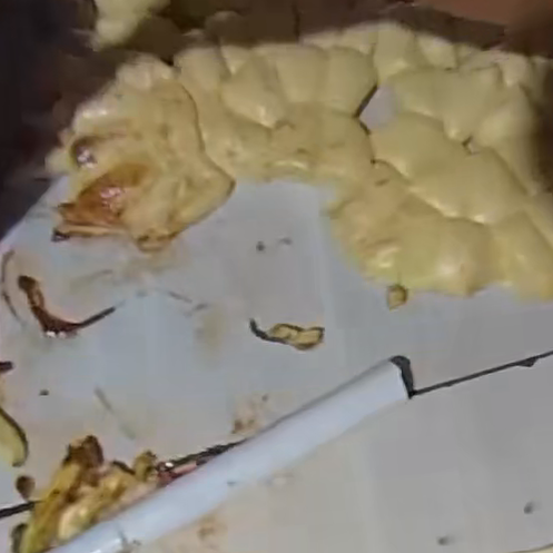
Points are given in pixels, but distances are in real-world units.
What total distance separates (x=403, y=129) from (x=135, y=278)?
0.661 ft

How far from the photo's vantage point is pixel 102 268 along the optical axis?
474 millimetres

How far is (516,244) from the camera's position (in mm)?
435

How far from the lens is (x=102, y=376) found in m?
0.447

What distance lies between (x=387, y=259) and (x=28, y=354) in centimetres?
22.6

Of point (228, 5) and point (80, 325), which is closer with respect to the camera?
point (80, 325)

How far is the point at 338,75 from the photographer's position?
1.646 feet

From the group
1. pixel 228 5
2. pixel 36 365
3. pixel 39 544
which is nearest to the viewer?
pixel 39 544

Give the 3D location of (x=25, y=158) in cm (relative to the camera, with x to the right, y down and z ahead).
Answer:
(-16.6, -7.9, 50.4)

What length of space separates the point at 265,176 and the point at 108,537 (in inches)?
9.32

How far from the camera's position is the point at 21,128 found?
0.505m

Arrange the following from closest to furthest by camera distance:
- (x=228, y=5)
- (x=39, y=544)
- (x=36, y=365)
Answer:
(x=39, y=544), (x=36, y=365), (x=228, y=5)

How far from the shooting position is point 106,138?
19.18 inches

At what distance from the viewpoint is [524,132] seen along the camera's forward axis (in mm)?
469

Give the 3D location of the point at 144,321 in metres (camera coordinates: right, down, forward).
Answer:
(-0.082, 0.028, 0.461)

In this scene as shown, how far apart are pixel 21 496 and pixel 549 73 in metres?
0.430

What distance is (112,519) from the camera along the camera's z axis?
39.6 centimetres

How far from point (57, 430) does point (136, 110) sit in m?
0.212

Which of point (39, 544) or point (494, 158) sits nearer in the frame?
point (39, 544)

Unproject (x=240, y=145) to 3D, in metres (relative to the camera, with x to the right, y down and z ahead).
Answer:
(-0.023, -0.087, 0.482)

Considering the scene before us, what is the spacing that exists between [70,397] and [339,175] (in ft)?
0.701

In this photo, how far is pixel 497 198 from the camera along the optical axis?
44.9 cm

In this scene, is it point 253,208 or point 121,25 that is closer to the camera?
point 253,208
